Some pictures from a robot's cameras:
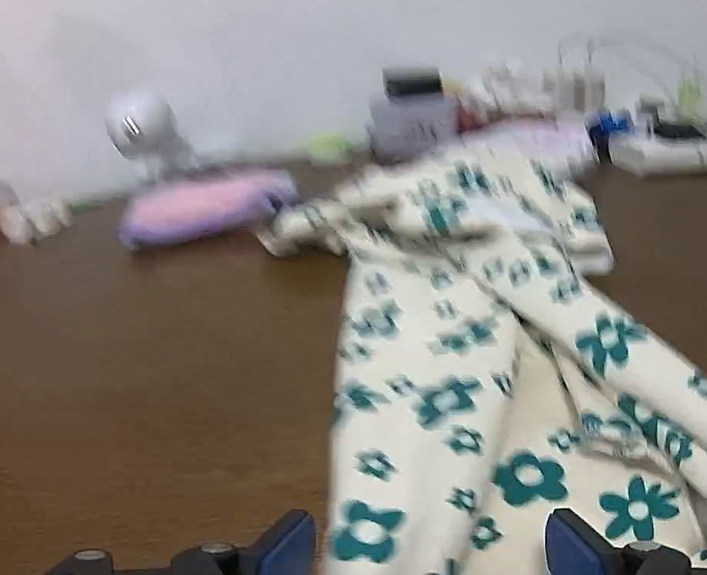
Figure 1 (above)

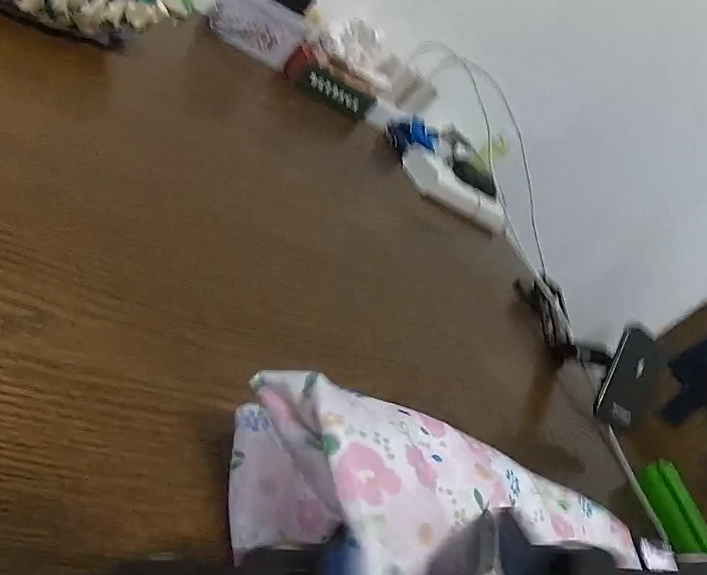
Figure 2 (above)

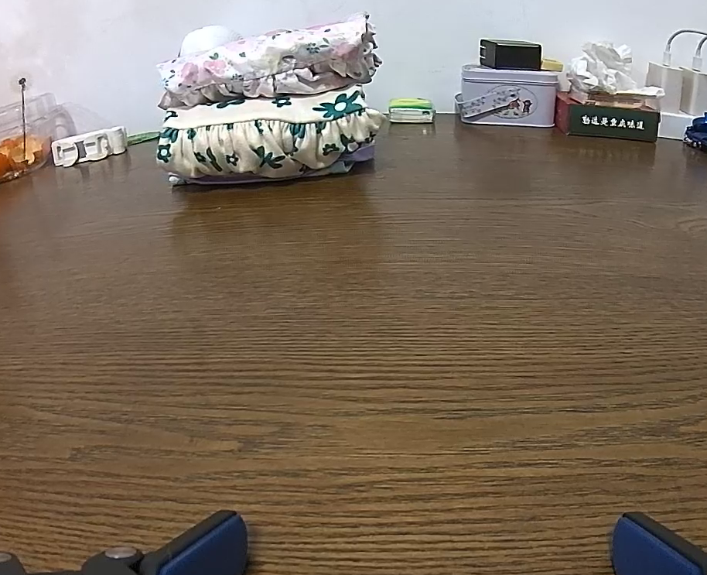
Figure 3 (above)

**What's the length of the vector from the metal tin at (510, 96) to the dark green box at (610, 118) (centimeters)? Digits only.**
11.3

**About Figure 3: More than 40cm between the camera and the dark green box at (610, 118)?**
Yes.

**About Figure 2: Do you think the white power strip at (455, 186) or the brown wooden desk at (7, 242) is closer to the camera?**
brown wooden desk

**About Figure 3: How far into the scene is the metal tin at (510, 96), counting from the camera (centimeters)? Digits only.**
60.5

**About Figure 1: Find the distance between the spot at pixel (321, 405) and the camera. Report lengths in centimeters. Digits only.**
29.5

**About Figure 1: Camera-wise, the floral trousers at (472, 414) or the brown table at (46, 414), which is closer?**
floral trousers

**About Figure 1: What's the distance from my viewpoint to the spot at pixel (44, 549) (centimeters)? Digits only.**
23.0

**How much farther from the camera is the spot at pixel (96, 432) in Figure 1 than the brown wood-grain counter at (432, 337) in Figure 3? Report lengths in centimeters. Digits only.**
6.0

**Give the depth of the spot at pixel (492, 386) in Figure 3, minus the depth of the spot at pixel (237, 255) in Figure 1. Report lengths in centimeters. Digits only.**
-27.4

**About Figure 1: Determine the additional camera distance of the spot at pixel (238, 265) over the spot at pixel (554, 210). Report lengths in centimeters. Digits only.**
9.0

